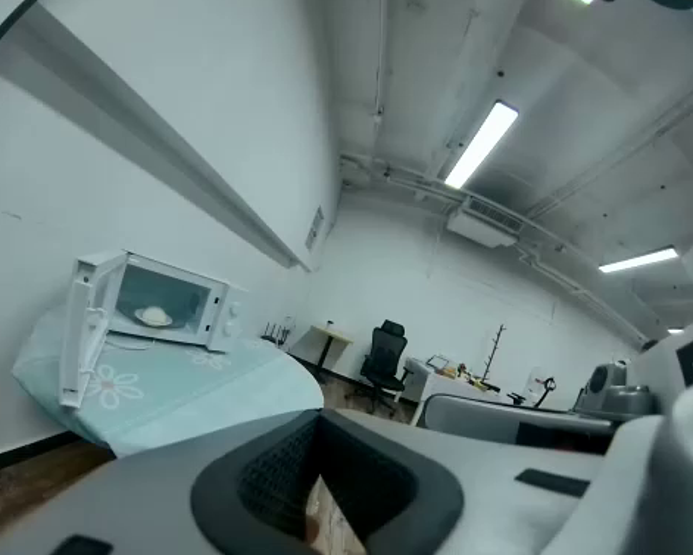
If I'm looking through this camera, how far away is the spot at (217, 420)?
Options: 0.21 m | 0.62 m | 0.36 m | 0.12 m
0.36 m
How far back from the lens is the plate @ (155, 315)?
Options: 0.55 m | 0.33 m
0.55 m
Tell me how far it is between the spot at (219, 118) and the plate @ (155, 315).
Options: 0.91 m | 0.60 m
0.91 m
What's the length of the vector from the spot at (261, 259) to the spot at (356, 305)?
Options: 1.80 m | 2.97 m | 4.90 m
1.80 m
